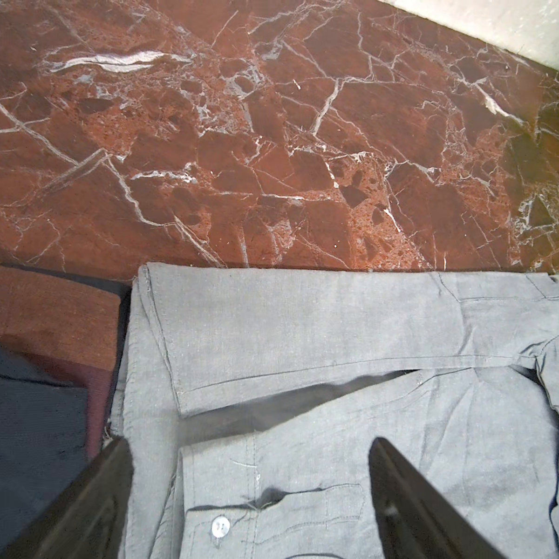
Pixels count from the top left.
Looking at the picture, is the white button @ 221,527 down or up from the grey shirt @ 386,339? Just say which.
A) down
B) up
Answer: A)
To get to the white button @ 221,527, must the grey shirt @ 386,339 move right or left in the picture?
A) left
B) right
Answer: A)
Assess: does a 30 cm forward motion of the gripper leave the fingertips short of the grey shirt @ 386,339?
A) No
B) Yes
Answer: A)
